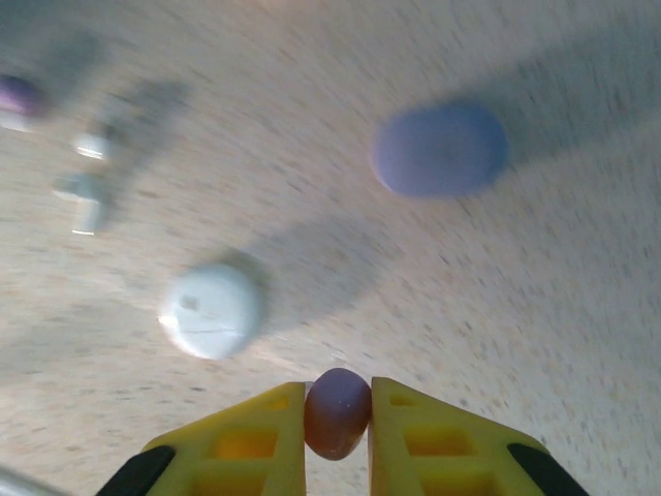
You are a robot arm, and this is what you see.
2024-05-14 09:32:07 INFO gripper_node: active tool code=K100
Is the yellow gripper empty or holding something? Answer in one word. Holding
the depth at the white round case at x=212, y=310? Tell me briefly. About 198 millimeters.
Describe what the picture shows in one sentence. Yellow gripper jaws hold a small rounded pinkish-purple object above a speckled surface, where a bluish oval object, a round white object and some small white and purple items lie.
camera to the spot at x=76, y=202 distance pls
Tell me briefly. It's roughly 212 millimeters from the lens.
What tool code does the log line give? The log line gives the tool code K100.
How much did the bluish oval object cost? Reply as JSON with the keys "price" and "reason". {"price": null, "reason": "The price can't be told from the photo."}
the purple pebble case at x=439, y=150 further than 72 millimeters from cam yep
